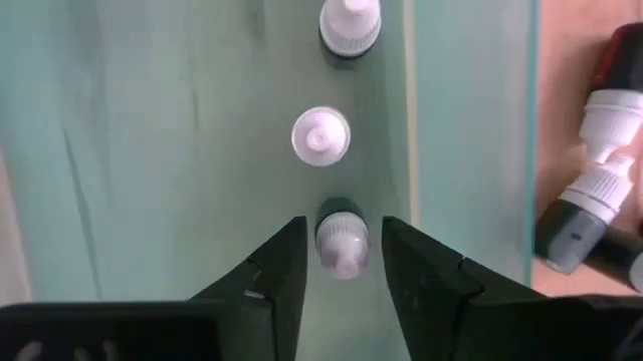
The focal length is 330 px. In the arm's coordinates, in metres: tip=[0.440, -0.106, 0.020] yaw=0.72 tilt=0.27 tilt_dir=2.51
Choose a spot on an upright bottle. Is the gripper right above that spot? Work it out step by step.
Upright bottle: pixel (341, 241)
Where the gripper would land: (351, 233)
Gap right in the image ~ -0.004 m
Gap up in the image ~ 0.002 m
Image right, in the arm's axes = (cos(yaw), sin(yaw)) = (cos(0.72), sin(0.72)) = (0.752, 0.659)
Image up, in the arm's axes = (-sin(yaw), cos(yaw)) = (-0.659, 0.752)
Move = gap right * image right + gap up * image up = -0.004 * (0.752, 0.659) + 0.002 * (-0.659, 0.752) = (-0.004, -0.001) m
New position = tip + move = (0.440, -0.106) + (-0.004, -0.001) = (0.436, -0.107) m
Length of the move = sqrt((-0.004)**2 + (-0.001)**2) = 0.004 m
Lined up (within 0.02 m)? 0.004 < 0.02, so yes
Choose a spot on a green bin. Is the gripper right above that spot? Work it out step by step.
Green bin: pixel (151, 150)
Where the gripper would land: (351, 233)
Gap right in the image ~ -0.081 m
Gap up in the image ~ 0.027 m
Image right, in the arm's axes = (cos(yaw), sin(yaw)) = (cos(0.72), sin(0.72)) = (0.752, 0.659)
Image up, in the arm's axes = (-sin(yaw), cos(yaw)) = (-0.659, 0.752)
Move = gap right * image right + gap up * image up = -0.081 * (0.752, 0.659) + 0.027 * (-0.659, 0.752) = (-0.079, -0.033) m
New position = tip + move = (0.440, -0.106) + (-0.079, -0.033) = (0.361, -0.139) m
Length of the move = sqrt((-0.079)**2 + (-0.033)**2) = 0.086 m
Lined up (within 0.02 m)? 0.086 >= 0.02, so no
